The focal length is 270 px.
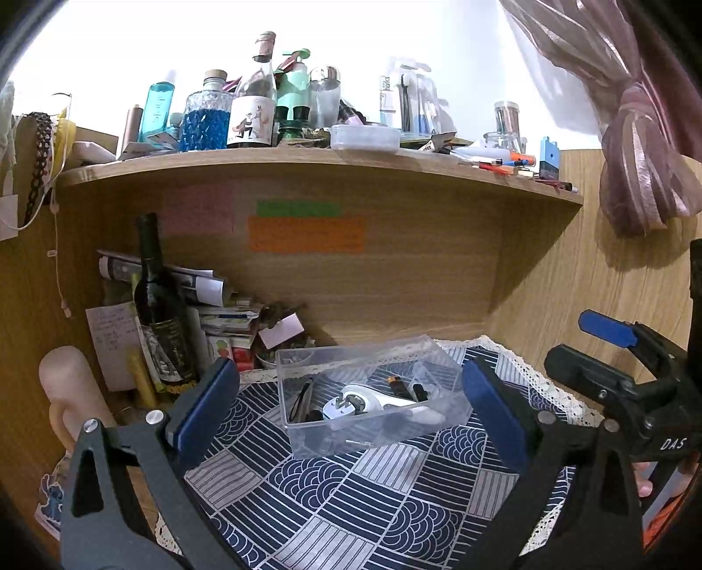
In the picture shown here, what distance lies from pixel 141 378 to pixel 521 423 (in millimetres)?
437

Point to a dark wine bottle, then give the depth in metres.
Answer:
(160, 311), 0.264 metres

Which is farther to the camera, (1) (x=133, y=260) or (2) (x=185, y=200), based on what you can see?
(2) (x=185, y=200)

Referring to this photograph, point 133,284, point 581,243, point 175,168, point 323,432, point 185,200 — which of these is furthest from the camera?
point 185,200

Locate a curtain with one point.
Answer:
[636,132]

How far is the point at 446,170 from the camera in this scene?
0.817ft

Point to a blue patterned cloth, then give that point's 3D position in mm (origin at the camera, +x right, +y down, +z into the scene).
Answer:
(351, 504), at (1, 233, 213)

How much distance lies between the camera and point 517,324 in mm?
475

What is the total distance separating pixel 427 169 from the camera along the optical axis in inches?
9.68

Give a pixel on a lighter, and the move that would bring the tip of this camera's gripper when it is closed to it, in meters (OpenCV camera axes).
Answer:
[397, 386], offset (0.075, 0.131, 0.276)

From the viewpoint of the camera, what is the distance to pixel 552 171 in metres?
0.333

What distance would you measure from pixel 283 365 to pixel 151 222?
0.279m

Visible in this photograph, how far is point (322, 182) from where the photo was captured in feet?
1.408

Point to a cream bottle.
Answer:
(70, 395)

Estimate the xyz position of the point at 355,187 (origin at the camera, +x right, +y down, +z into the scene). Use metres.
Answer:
(0.007, -0.164, 0.441)

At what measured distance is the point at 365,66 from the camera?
387 millimetres

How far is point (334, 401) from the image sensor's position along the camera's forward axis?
13.40 inches

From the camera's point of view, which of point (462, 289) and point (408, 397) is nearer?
point (408, 397)

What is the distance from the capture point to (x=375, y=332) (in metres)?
0.534

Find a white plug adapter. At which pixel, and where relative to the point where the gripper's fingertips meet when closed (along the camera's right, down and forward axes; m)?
[338,410], offset (-0.016, 0.131, 0.194)

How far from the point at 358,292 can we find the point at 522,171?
34.9 cm

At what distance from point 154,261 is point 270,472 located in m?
0.283

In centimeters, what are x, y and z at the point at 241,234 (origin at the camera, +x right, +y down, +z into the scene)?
(-18.7, -8.4, 43.0)
